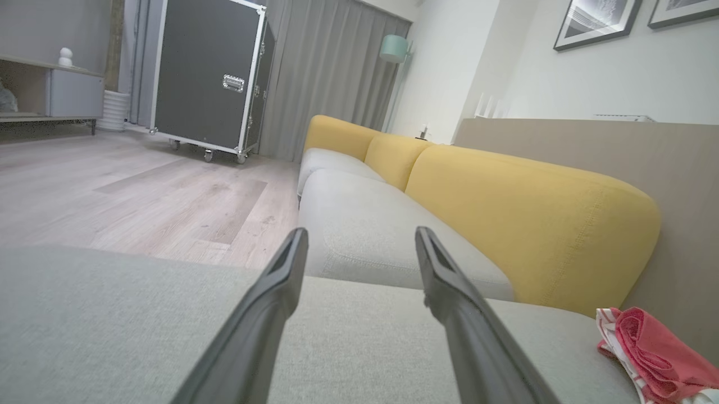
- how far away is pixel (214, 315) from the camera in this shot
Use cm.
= 27.8
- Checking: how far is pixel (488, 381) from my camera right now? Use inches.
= 2.2
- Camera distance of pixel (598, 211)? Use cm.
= 65.0
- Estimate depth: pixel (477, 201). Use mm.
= 1031
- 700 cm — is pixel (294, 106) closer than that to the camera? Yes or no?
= Yes
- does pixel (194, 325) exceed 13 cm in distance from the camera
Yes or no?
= Yes
